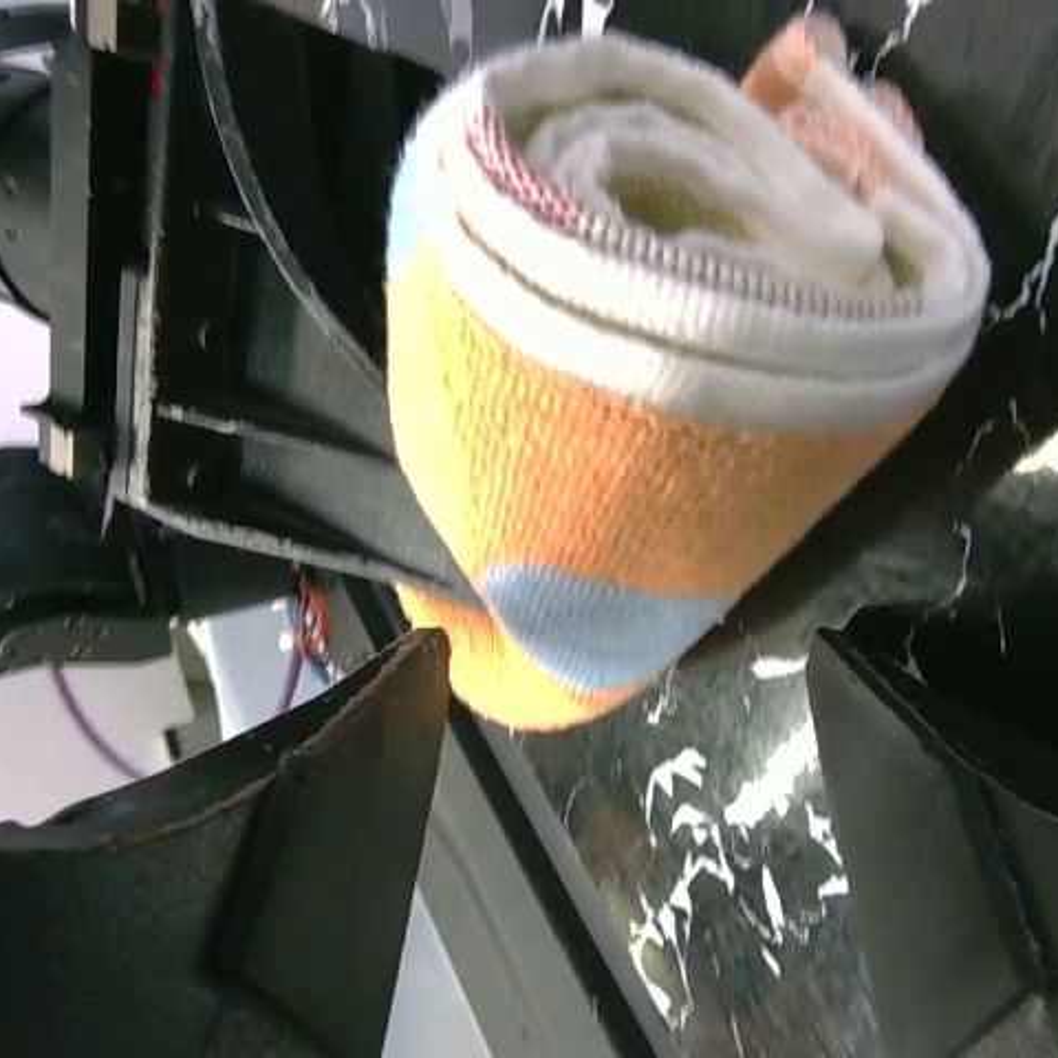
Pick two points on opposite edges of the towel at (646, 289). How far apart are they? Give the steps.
Physical size ≈ 8.4 cm
Edges: (425, 512), (855, 81)
Apparent size = sqrt((855 - 425)^2 + (512 - 81)^2) = 609 px
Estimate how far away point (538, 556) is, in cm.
11.9
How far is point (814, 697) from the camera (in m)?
0.147
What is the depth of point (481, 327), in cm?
9.7
